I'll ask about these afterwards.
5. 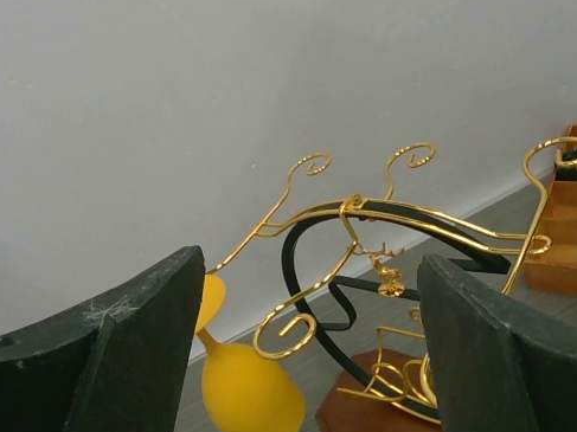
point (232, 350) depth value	0.417 metres
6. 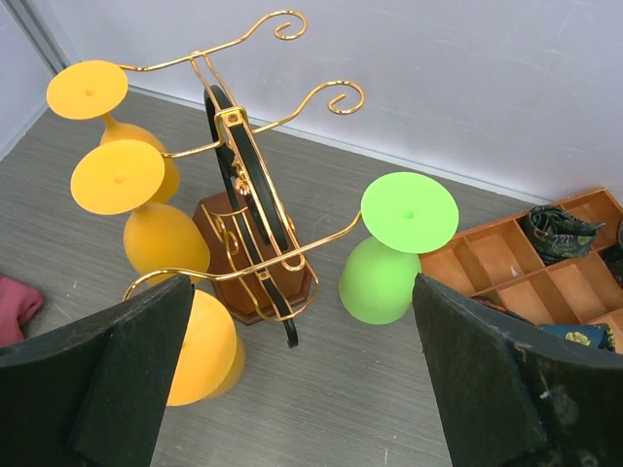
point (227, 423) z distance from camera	0.470 metres
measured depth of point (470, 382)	0.097 metres
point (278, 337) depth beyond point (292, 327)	0.076 metres
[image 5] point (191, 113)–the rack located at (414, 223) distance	0.370 metres
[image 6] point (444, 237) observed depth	0.286 metres
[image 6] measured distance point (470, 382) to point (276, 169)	0.578 metres
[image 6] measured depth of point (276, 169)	0.646 metres
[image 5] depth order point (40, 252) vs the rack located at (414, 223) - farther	point (40, 252)
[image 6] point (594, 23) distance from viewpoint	0.412 metres
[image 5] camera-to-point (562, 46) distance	0.687 metres
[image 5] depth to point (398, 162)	0.700 metres
